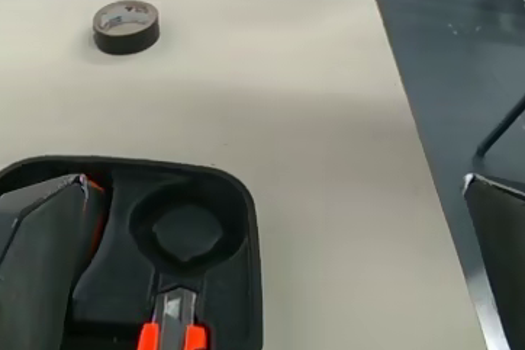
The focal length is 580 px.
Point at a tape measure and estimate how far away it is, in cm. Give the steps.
Location: (125, 26)
Endpoints: (93, 27), (158, 27)
Size in the image = 158 - 93 = 65 px
True size ≈ 4.9 cm
Distance from the camera = focal length * true size / size in the image = 580 * 4.9 / 65 = 43.7 cm
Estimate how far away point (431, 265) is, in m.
0.298
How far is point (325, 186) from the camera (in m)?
0.336
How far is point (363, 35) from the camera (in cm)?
45.6
